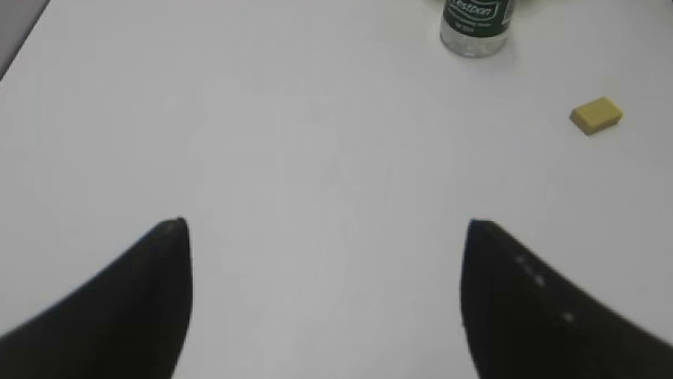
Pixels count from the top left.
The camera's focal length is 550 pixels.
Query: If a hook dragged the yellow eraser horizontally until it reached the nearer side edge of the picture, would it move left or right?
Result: right
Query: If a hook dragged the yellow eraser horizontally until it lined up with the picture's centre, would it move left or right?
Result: left
